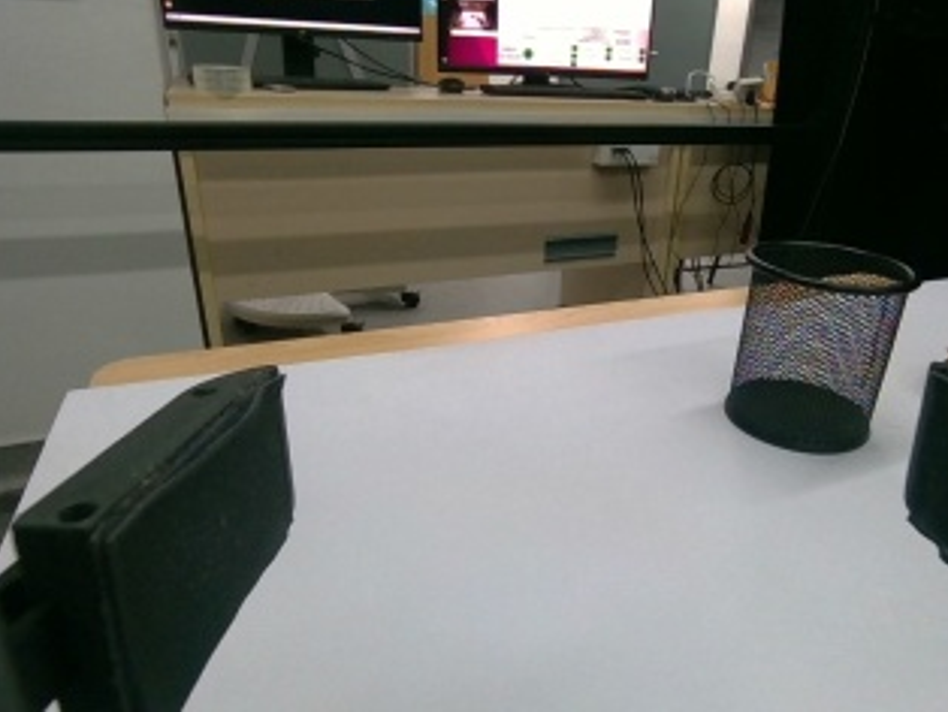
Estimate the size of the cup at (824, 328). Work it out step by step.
True size: about 12.6 cm
Endpoints: (804, 452), (838, 246)
Apparent size = sqrt((838 - 804)^2 + (452 - 246)^2) = 209 px
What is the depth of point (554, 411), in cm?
39.4
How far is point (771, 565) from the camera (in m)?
0.277
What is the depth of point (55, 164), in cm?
116.6
